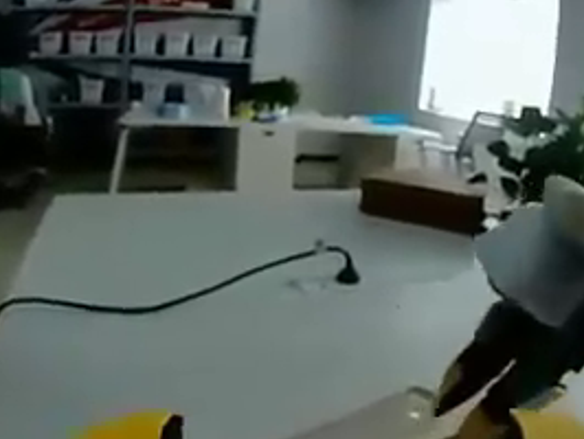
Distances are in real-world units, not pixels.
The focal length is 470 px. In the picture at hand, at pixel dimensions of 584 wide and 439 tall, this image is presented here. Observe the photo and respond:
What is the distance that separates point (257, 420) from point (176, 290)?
30.5cm

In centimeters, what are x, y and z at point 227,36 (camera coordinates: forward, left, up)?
(551.4, 86.5, 228.7)

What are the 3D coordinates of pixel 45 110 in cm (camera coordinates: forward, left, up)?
(481.8, 294.4, 122.6)

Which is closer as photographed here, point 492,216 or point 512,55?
point 492,216

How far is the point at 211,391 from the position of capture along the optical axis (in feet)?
1.50

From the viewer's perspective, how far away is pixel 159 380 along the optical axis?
46.8cm

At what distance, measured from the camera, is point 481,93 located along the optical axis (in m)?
3.77

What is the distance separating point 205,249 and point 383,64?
16.663ft

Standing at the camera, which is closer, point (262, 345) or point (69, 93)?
point (262, 345)

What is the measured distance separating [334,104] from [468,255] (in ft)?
17.81

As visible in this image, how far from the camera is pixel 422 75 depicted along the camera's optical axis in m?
4.62

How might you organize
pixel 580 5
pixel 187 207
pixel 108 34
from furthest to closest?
pixel 108 34
pixel 580 5
pixel 187 207

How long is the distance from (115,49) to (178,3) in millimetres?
991

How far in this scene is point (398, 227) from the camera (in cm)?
106.0

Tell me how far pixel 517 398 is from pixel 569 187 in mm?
142

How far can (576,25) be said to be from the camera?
256.8 centimetres

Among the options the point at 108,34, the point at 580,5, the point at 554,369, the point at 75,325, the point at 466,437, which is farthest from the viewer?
the point at 108,34

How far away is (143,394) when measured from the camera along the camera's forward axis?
44.3 centimetres

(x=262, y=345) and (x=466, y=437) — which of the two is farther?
(x=262, y=345)

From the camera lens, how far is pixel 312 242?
0.92 meters

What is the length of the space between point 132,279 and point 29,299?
0.572 ft

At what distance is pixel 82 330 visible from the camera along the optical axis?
54.4 cm

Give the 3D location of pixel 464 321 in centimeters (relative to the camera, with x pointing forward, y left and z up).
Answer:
(62.9, -24.6, -15.0)
